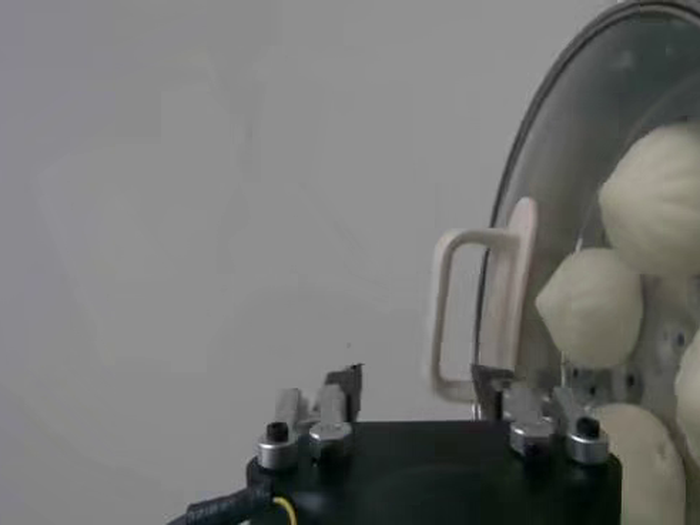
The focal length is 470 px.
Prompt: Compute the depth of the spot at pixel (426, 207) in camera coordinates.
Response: 53.0 centimeters

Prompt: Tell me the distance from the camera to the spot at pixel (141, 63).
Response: 53.8 centimeters

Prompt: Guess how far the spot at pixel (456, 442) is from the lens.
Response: 15.5 centimeters

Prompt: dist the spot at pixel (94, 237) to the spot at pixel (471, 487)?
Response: 53.8 centimeters

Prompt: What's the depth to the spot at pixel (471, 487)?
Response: 13.3 centimeters

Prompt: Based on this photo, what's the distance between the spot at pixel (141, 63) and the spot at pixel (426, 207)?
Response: 35.2 centimeters

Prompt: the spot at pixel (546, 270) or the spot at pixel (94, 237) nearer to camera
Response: The spot at pixel (546, 270)

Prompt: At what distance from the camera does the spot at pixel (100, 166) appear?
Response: 55.0 centimeters

